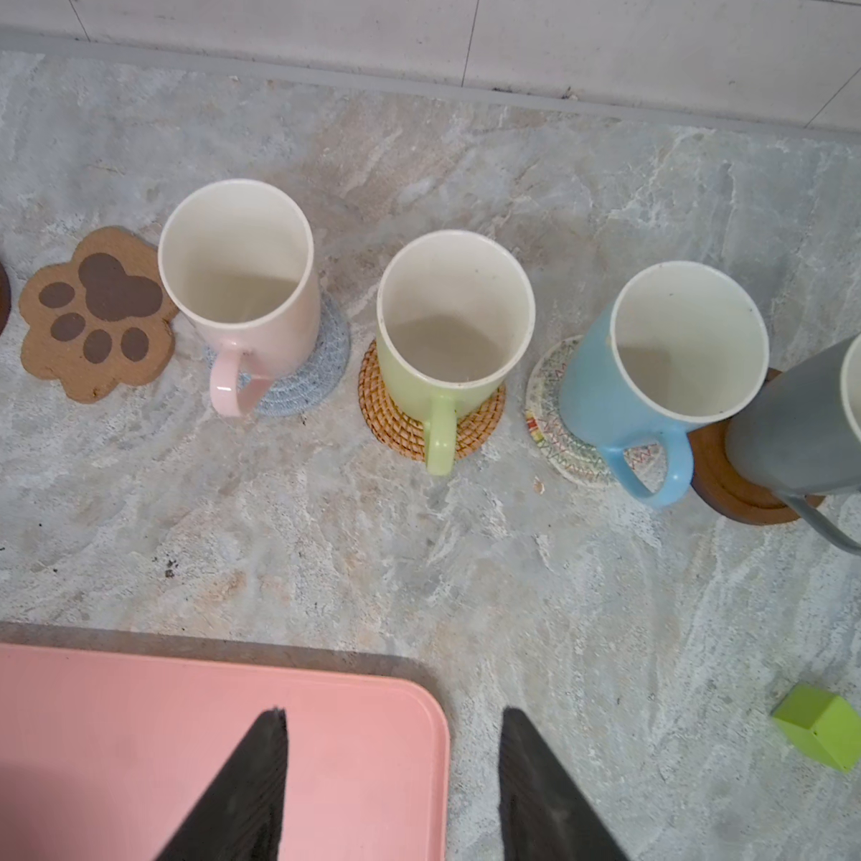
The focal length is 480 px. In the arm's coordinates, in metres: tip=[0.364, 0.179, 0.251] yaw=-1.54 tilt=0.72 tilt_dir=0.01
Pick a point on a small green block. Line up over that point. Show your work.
Small green block: pixel (821, 727)
Going straight down, the gripper lands at: (382, 633)
Offset right in the picture ≈ 0.268 m
Offset up in the picture ≈ -0.046 m
Picture right, in the arm's axes = (cos(yaw), sin(yaw)) = (cos(-1.54), sin(-1.54)) = (0.031, -1.000)
Picture up, in the arm's axes = (-sin(yaw), cos(yaw)) = (1.000, 0.031)
Move = offset right × picture right + offset up × picture up = 0.268 × (0.031, -1.000) + (-0.046) × (1.000, 0.031) = (-0.038, -0.269) m
Target = tip + move = (0.364, 0.179) + (-0.038, -0.269) = (0.326, -0.090) m
Distance to move = √((-0.038)² + (-0.269)²) = 0.272 m
Lined up before the move (within 0.02 m)? 0.272 ≥ 0.02, so no
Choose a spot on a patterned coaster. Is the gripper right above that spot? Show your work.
Patterned coaster: pixel (552, 425)
Going straight down, the gripper lands at: (382, 633)
Offset right in the picture ≈ 0.121 m
Offset up in the picture ≈ 0.134 m
Picture right, in the arm's axes = (cos(yaw), sin(yaw)) = (cos(-1.54), sin(-1.54)) = (0.031, -1.000)
Picture up, in the arm's axes = (-sin(yaw), cos(yaw)) = (1.000, 0.031)
Move = offset right × picture right + offset up × picture up = 0.121 × (0.031, -1.000) + 0.134 × (1.000, 0.031) = (0.138, -0.117) m
Target = tip + move = (0.364, 0.179) + (0.138, -0.117) = (0.502, 0.062) m
Distance to move = √(0.138² + (-0.117)²) = 0.181 m
Lined up (within 0.02 m)? 0.181 ≥ 0.02, so no
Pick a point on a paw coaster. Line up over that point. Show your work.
Paw coaster: pixel (98, 313)
Going straight down, the gripper lands at: (382, 633)
Offset right in the picture ≈ -0.217 m
Offset up in the picture ≈ 0.216 m
Picture right, in the arm's axes = (cos(yaw), sin(yaw)) = (cos(-1.54), sin(-1.54)) = (0.031, -1.000)
Picture up, in the arm's axes = (-sin(yaw), cos(yaw)) = (1.000, 0.031)
Move = offset right × picture right + offset up × picture up = -0.217 × (0.031, -1.000) + 0.216 × (1.000, 0.031) = (0.209, 0.224) m
Target = tip + move = (0.364, 0.179) + (0.209, 0.224) = (0.573, 0.403) m
Distance to move = √(0.209² + 0.224²) = 0.306 m
Lined up before the move (within 0.02 m)? 0.306 ≥ 0.02, so no
